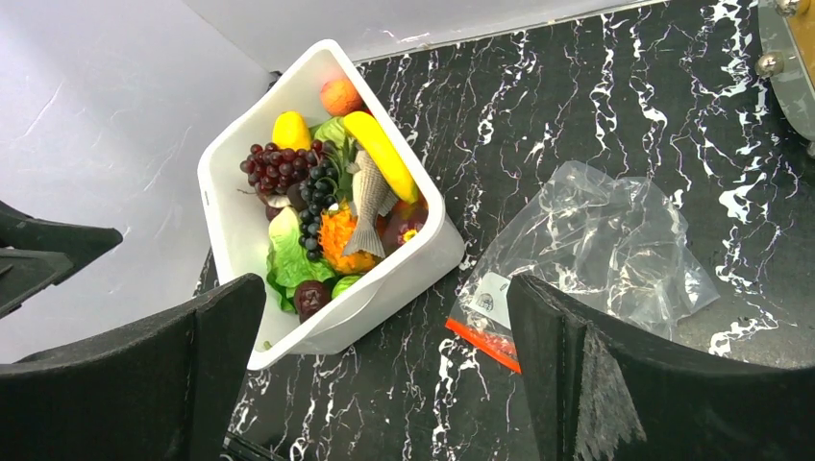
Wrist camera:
L/R of the white label w.r.t. gripper - right
the fish lateral side vs the fingertips - left
Euclidean distance to the white rectangular plastic tub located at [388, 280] from fingertips - 32.5 cm
the white label depth value - 48.9 cm
